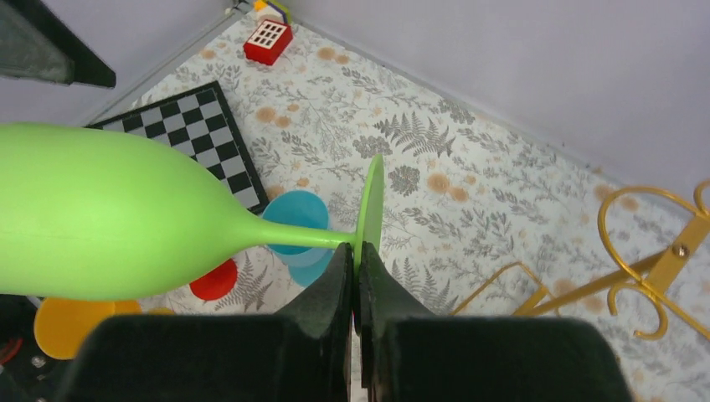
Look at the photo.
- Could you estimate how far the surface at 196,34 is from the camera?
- ~85.3 cm.
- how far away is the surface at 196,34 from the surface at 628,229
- ~98.2 cm.
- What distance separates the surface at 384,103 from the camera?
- ~72.4 cm.
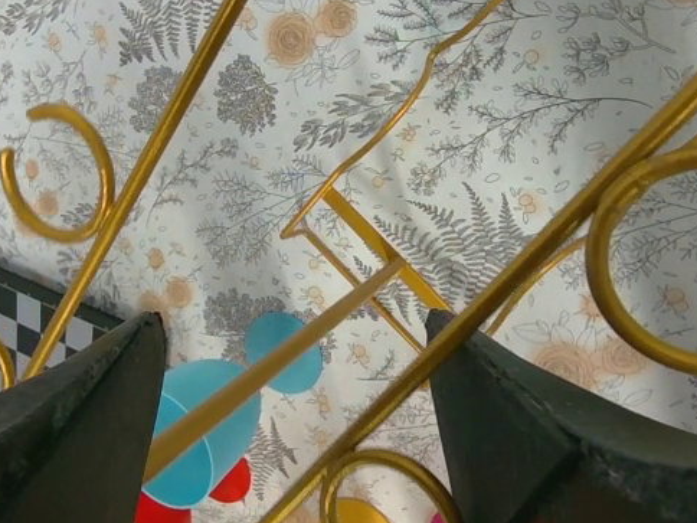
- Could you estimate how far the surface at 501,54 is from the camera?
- ~41.6 cm.
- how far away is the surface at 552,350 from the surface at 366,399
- ~15.5 cm.
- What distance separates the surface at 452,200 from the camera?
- ~45.3 cm.
